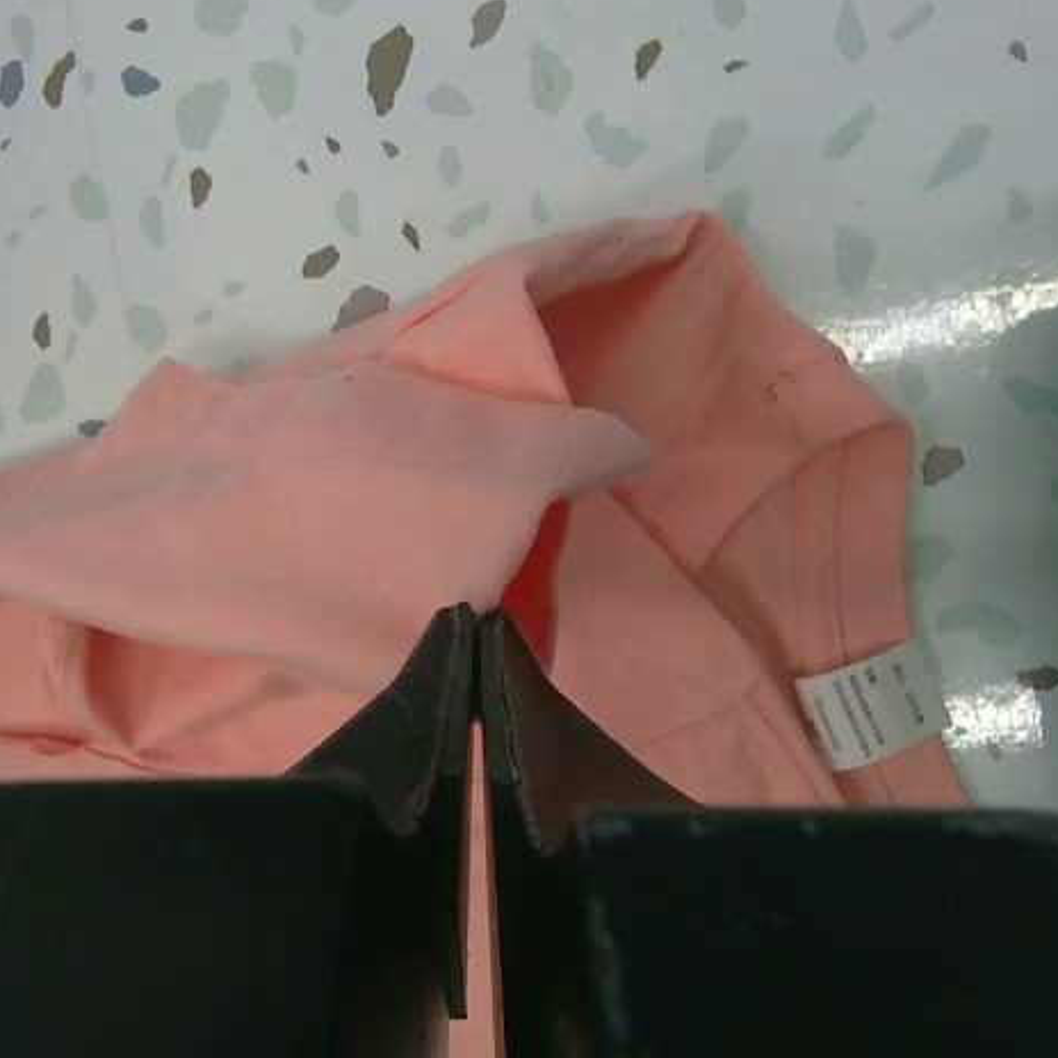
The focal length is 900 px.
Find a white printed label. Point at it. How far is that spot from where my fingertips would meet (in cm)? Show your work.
Where the fingertips would meet: at (477, 633), depth ≈ 14.9 cm
White printed label: at (874, 705), depth ≈ 23.4 cm
Ahead = object depth - fingertip depth = 23.4 - 14.9 = 8.5 cm
Right of the fingertips ≈ 10.3 cm
Down from the fingertips ≈ 2.9 cm
Straight-line distance = √(ahead² + right² + down²) = √(8.5² + 10.3² + 2.9²) = 13.7 cm
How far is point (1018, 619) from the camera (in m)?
0.221
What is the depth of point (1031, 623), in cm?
22.0
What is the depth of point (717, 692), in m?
0.235
